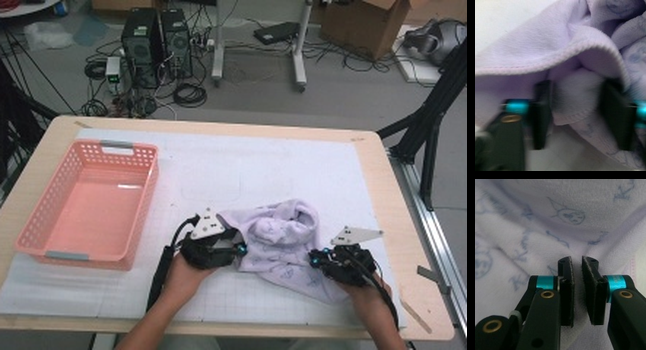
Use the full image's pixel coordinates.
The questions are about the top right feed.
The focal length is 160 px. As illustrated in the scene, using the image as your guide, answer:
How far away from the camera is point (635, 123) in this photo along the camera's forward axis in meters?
0.07

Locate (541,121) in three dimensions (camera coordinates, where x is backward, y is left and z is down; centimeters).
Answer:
(-7.4, 0.9, 1.7)

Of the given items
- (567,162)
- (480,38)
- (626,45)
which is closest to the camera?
(626,45)

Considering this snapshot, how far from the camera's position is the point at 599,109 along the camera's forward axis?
0.10 meters

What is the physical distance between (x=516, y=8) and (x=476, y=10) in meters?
0.07

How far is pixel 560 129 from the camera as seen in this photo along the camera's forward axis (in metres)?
0.13

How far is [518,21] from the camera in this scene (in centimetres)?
24.8

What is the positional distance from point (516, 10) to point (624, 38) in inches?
9.51

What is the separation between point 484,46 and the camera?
195 millimetres

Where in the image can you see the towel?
(553, 46)

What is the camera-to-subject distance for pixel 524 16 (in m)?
0.26

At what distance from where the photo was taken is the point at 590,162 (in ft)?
0.38

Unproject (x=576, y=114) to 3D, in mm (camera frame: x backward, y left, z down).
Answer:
(-93, -10, 17)

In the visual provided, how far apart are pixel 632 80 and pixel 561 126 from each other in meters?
0.07

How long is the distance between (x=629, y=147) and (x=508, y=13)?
27.0 centimetres

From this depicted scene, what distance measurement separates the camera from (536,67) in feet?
0.25

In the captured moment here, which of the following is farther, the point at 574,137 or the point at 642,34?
the point at 574,137

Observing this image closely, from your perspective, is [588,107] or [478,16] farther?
[478,16]
